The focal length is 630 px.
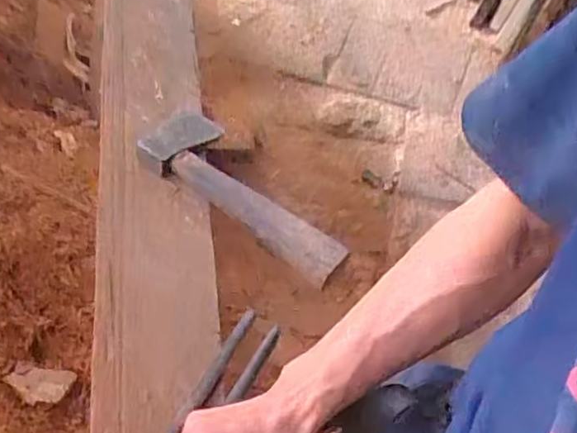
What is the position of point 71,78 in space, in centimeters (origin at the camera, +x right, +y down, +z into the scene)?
(-57.0, -35.9, 164.9)

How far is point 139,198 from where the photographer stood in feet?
2.403

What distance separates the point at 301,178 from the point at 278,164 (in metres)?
0.075

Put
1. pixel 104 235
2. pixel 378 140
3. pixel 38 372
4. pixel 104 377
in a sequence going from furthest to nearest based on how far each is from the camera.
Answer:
pixel 378 140, pixel 38 372, pixel 104 235, pixel 104 377

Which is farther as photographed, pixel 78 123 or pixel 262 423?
pixel 78 123

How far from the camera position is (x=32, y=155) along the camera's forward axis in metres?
1.268

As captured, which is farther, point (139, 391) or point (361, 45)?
point (361, 45)

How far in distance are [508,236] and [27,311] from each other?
0.793m

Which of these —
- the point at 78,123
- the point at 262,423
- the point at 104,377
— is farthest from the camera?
the point at 78,123

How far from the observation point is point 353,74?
186.4 centimetres

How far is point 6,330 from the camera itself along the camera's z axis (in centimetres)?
94.5

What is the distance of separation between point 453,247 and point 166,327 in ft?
1.106

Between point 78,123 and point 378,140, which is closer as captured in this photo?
point 78,123

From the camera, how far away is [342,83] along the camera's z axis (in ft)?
6.126

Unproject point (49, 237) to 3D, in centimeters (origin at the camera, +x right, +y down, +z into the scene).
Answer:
(-41.9, 3.7, 108.1)

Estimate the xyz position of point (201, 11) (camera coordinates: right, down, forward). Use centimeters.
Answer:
(-26.9, -61.7, 197.2)

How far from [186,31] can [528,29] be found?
1309 mm

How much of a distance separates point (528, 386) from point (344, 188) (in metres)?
1.358

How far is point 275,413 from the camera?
43.4 cm

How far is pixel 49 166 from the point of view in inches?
48.58

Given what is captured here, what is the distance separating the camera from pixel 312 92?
1856 millimetres

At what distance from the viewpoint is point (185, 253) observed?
0.720 meters

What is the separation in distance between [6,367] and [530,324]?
0.798 m
